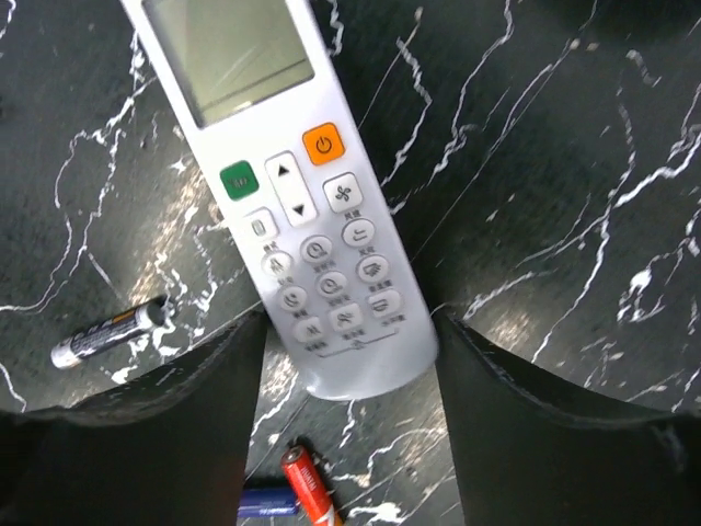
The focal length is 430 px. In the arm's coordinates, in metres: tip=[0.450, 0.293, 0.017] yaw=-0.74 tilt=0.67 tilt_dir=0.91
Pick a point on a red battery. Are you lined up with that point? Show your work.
Red battery: pixel (305, 487)
Spot straight below the gripper: (349, 323)
Offset right in the picture ≈ -0.017 m
Offset up in the picture ≈ -0.066 m
Picture right, in the arm's axes = (cos(yaw), sin(yaw)) = (cos(-0.74), sin(-0.74)) = (0.738, -0.674)
Picture up, in the arm's axes = (-sin(yaw), cos(yaw)) = (0.674, 0.738)
Move = offset right * picture right + offset up * picture up = -0.017 * (0.738, -0.674) + (-0.066) * (0.674, 0.738) = (-0.057, -0.037) m
Target = tip + move = (0.450, 0.293) + (-0.057, -0.037) = (0.393, 0.256) m
Length of the move = sqrt((-0.057)^2 + (-0.037)^2) = 0.068 m
Lined up (within 0.02 m)? 0.068 >= 0.02, so no
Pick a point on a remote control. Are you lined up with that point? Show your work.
Remote control: pixel (287, 192)
Spot straight below the gripper: (349, 323)
Offset right in the picture ≈ -0.016 m
Offset up in the picture ≈ 0.045 m
Picture right, in the arm's axes = (cos(yaw), sin(yaw)) = (cos(-0.74), sin(-0.74)) = (0.738, -0.674)
Picture up, in the arm's axes = (-sin(yaw), cos(yaw)) = (0.674, 0.738)
Move = offset right * picture right + offset up * picture up = -0.016 * (0.738, -0.674) + 0.045 * (0.674, 0.738) = (0.019, 0.044) m
Target = tip + move = (0.450, 0.293) + (0.019, 0.044) = (0.469, 0.337) m
Length of the move = sqrt(0.019^2 + 0.044^2) = 0.048 m
Lined up (within 0.02 m)? 0.048 >= 0.02, so no
